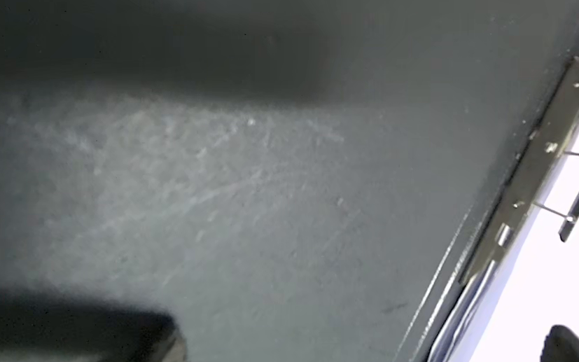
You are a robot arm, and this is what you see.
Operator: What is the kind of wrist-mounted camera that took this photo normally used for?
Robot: Letting a robot see what it's handling
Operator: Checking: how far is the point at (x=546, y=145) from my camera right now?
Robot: 158mm
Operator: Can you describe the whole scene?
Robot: A dark grey, scratched surface fills most of the view, with blurry dark shapes at the upper left and lower left. On the right, a shiny edge runs diagonally, and beyond it is a bright white area with some small dark shapes.
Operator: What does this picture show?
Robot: It shows a close-up of a scuffed dark grey surface with a shiny metallic-looking edge and a bright white area beside it.
